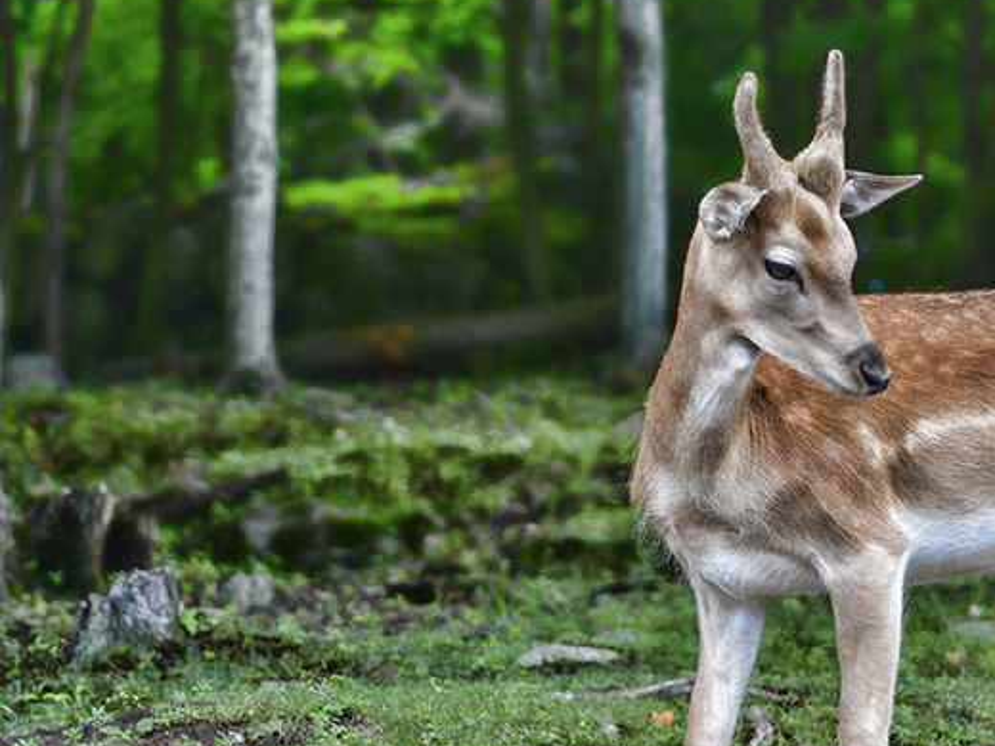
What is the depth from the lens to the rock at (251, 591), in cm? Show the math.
Opposite edges: (218, 593), (275, 593)
Physical span across the line of sight: about 31.6 cm
Apparent span = 275 - 218 = 57 px
Focal length: about 2900 px
Depth = focal length * physical span / apparent span = 2900 * 31.6 / 57 = 1607.7 cm
